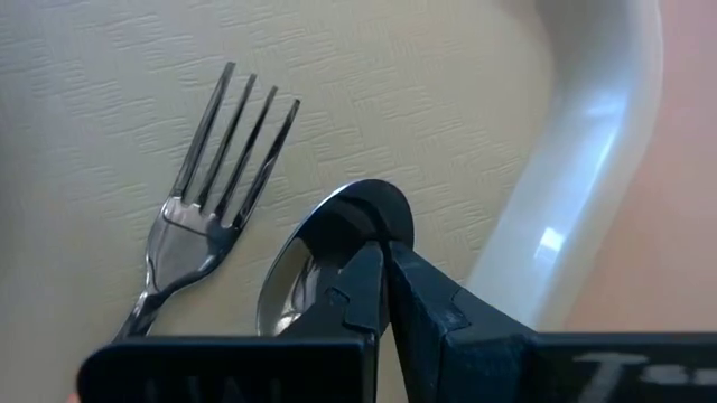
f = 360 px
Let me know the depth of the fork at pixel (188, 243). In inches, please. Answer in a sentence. It's roughly 5 in from the lens.
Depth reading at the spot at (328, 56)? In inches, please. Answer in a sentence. I'd say 5 in.
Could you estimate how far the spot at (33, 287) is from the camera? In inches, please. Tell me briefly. 4 in or so.
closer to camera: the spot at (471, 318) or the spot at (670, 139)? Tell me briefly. Looks like the spot at (471, 318).
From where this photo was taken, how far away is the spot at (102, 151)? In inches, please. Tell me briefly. 5 in from the camera.
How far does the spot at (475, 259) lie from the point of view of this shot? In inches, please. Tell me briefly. Looks like 5 in.
